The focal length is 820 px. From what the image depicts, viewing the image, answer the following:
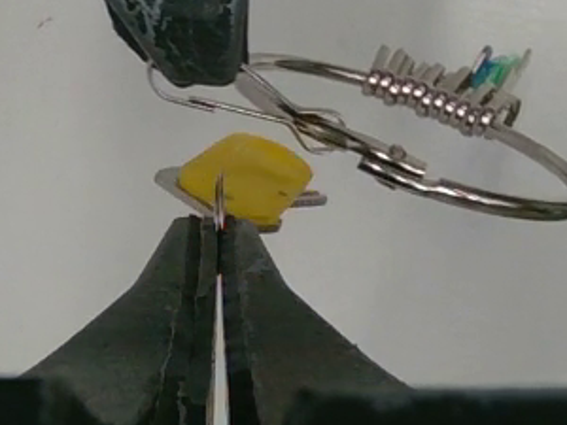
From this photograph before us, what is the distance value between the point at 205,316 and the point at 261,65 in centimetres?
34.0

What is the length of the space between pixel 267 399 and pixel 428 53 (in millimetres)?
345

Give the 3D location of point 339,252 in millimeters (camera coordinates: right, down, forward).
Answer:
(28, 20, 438)

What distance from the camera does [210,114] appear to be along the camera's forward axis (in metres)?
0.447

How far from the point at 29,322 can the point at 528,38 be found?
34.9 centimetres

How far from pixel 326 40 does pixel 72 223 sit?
197 mm

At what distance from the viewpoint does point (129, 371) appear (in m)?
0.080

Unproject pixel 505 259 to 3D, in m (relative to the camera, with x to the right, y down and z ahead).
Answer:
(0.106, 0.022, 0.406)

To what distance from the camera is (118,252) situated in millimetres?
491

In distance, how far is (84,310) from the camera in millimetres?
511

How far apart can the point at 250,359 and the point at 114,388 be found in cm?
1.6

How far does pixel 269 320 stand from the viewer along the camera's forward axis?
0.317 ft

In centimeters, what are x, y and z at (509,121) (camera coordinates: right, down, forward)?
(10.5, -4.3, 39.0)

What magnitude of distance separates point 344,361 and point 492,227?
333mm

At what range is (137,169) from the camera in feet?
1.552

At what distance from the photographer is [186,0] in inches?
5.39

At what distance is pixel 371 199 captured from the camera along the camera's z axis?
0.425 meters

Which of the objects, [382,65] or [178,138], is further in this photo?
[178,138]

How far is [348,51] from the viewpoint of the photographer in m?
0.411
